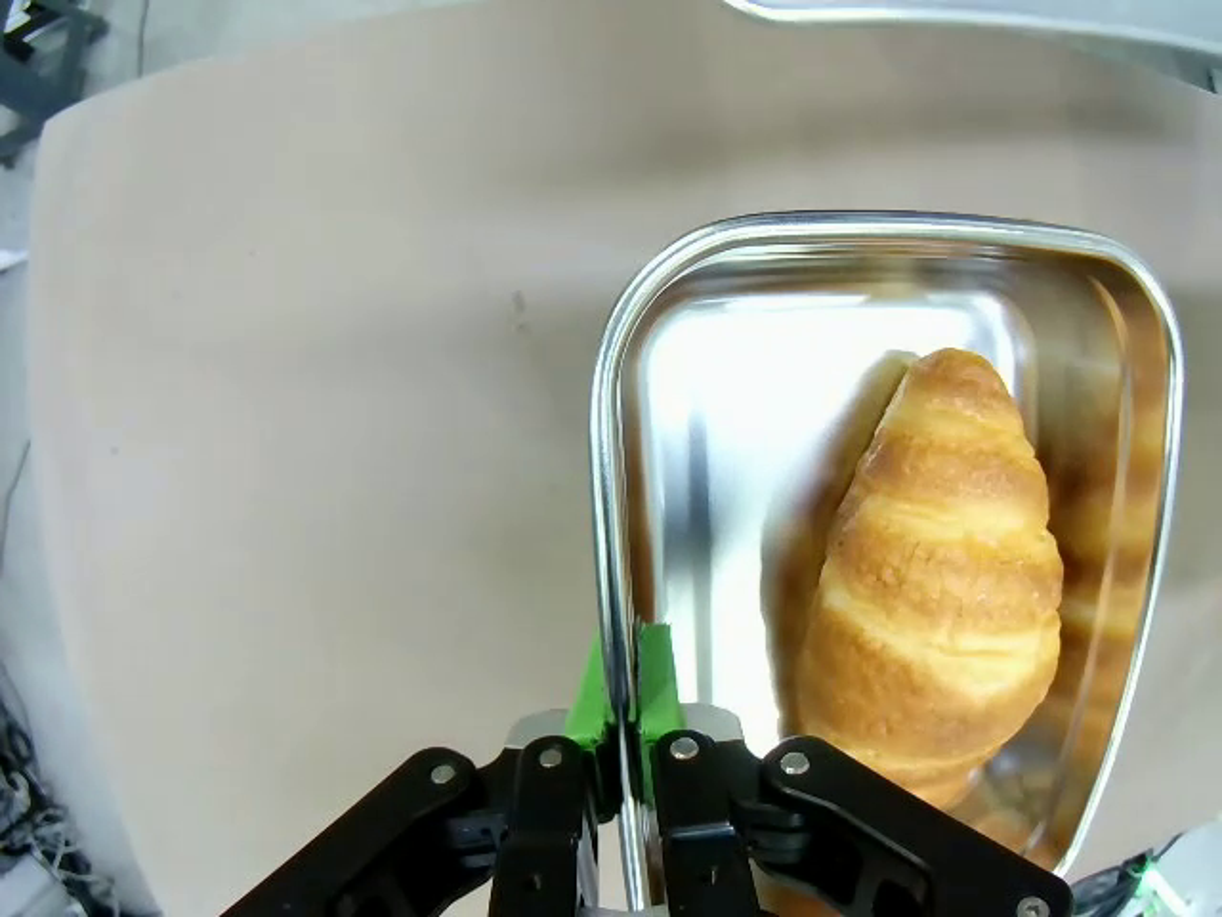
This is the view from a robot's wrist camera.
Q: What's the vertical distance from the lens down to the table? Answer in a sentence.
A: The camera is 33.2 centimeters above the table.
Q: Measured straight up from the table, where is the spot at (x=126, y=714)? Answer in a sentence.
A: The spot at (x=126, y=714) is 0.0 centimeters above the table.
